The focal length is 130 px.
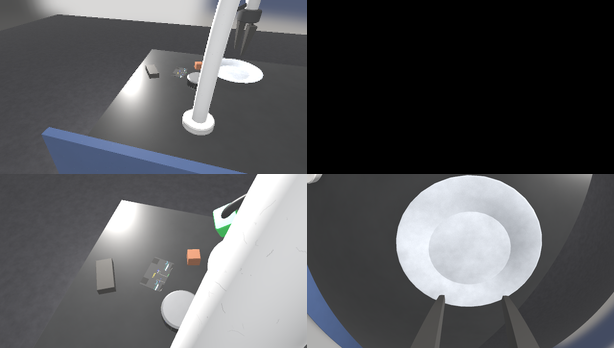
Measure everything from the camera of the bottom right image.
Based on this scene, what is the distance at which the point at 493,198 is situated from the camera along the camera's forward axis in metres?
0.150

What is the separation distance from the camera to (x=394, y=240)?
197mm

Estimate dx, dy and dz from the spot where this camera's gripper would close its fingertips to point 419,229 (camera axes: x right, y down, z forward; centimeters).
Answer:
(-7.0, -8.2, 5.0)

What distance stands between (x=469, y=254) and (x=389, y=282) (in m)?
0.180

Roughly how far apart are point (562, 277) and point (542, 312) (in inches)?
31.36

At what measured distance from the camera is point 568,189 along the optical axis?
13.9 centimetres

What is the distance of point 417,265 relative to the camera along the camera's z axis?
0.209m

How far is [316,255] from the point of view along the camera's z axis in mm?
215

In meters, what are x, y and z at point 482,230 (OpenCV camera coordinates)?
(0.031, -0.043, 0.183)

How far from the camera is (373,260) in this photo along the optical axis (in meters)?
0.220

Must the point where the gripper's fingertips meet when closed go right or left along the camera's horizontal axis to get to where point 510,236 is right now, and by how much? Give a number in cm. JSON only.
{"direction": "right", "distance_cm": 6.2}

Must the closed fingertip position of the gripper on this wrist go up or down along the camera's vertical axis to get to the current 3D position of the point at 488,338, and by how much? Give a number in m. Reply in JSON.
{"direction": "down", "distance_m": 0.219}

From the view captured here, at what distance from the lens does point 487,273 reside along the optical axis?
0.225 metres

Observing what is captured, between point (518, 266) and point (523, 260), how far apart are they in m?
0.015

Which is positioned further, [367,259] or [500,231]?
[367,259]

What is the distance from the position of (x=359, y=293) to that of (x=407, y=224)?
27.2 centimetres

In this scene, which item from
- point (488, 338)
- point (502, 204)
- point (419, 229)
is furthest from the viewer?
point (488, 338)

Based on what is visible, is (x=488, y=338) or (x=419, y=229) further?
(x=488, y=338)

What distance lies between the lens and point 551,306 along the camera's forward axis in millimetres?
1747

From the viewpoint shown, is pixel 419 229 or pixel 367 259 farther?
pixel 367 259

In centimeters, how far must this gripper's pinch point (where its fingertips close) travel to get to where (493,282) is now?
11.6

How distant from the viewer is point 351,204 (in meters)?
0.158

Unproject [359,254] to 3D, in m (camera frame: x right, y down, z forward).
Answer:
(-0.204, -0.013, 0.213)

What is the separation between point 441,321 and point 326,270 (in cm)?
40.9

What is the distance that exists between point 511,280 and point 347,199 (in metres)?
0.327

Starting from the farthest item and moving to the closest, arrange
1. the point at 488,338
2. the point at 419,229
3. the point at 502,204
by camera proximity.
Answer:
1. the point at 488,338
2. the point at 419,229
3. the point at 502,204

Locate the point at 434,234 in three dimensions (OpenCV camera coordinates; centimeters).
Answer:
(-3.8, -3.8, 18.8)
